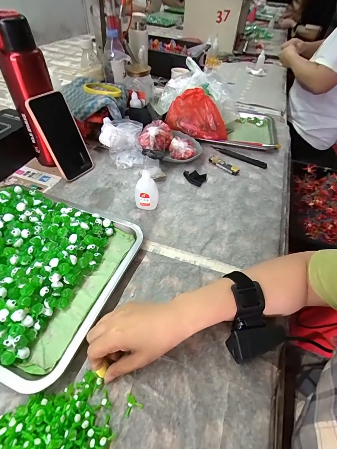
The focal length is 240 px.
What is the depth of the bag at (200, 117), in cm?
60.5
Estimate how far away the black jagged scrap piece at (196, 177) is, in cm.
54.1
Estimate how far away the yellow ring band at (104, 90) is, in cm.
63.2
